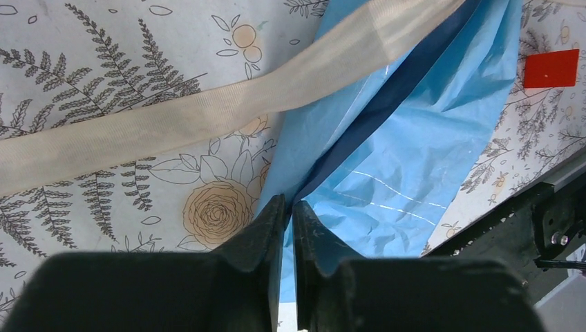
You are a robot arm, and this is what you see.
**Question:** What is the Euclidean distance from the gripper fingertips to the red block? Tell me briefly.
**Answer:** The red block is located 22.6 cm from the end effector's fingertips.

